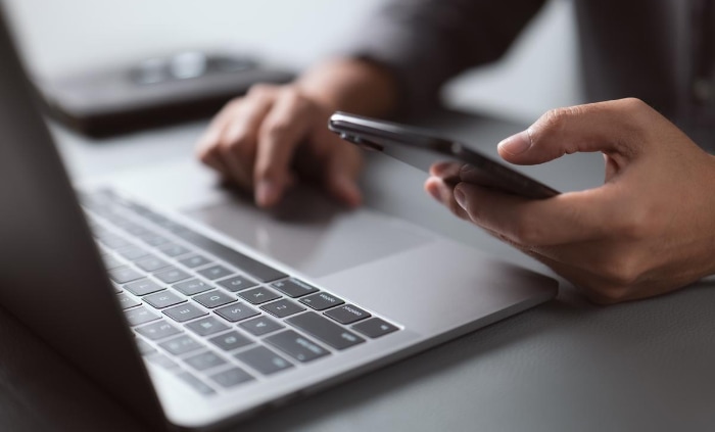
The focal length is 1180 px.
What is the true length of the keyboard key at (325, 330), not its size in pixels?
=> about 3.8 centimetres
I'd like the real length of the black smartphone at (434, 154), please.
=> about 11.9 centimetres
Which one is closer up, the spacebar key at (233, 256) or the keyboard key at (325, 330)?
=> the keyboard key
